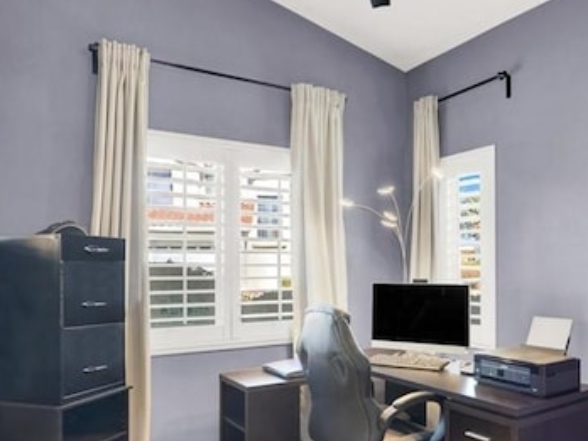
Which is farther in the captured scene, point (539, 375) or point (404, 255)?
point (404, 255)

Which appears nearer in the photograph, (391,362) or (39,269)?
(39,269)

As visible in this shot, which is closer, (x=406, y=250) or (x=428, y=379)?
(x=428, y=379)

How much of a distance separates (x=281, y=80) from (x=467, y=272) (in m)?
1.81

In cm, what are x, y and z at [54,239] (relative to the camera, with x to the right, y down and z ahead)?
(-99, 9, 236)

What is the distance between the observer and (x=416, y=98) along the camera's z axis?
4.08m

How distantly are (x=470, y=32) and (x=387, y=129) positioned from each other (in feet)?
2.95

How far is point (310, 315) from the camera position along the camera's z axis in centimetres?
254

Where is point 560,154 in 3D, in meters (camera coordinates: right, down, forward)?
(1.53, -0.38, 2.90)

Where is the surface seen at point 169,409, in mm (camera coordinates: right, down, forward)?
(-726, 1131, 3151)

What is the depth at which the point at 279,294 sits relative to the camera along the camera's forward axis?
352 centimetres

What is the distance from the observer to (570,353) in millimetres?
2731

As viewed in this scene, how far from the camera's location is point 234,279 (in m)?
3.41

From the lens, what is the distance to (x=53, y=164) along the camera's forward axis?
301 cm

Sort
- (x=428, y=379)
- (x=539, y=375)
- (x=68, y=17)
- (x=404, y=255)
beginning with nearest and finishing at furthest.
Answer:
(x=539, y=375), (x=428, y=379), (x=68, y=17), (x=404, y=255)

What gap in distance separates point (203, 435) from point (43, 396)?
116 cm

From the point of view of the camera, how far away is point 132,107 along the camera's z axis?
308 cm

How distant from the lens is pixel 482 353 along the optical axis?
241 centimetres

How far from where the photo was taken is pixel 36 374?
2.36m

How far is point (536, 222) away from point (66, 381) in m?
2.61

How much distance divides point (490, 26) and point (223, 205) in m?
2.07

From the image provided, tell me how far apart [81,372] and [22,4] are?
1.92 metres

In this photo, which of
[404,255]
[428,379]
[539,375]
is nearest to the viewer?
[539,375]
